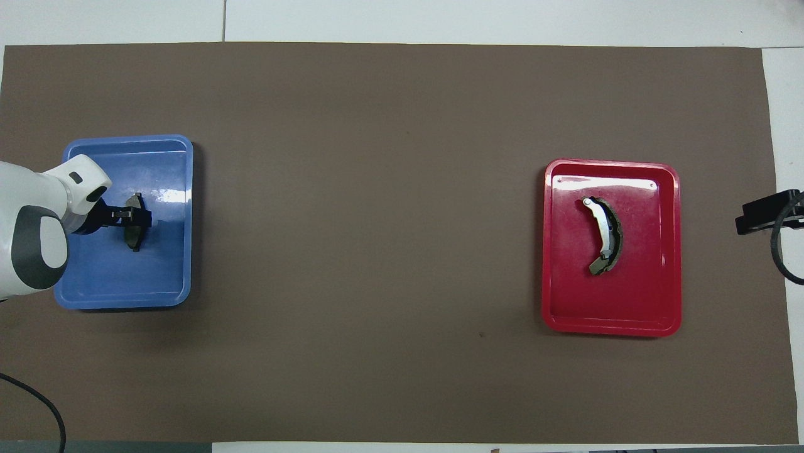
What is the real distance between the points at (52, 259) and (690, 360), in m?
1.072
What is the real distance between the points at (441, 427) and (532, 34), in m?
0.814
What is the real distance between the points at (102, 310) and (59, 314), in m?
0.089
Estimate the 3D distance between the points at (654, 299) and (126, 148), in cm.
108.5
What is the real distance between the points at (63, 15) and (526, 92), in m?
0.994
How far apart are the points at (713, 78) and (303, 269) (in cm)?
92.2
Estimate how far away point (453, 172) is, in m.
0.871
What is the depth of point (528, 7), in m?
0.915
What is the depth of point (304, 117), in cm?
88.3
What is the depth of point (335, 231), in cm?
85.5
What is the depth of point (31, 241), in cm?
53.6
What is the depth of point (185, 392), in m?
0.813
